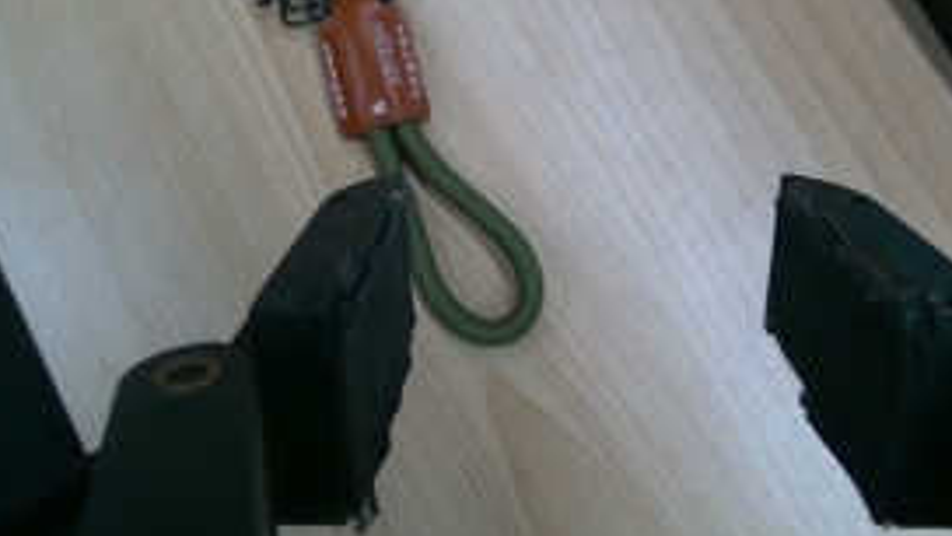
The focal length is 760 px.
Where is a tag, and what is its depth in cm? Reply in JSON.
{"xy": [365, 40], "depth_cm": 20.3}
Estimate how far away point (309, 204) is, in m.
0.21
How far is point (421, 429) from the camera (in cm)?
20.0
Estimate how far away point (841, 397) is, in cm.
8.1
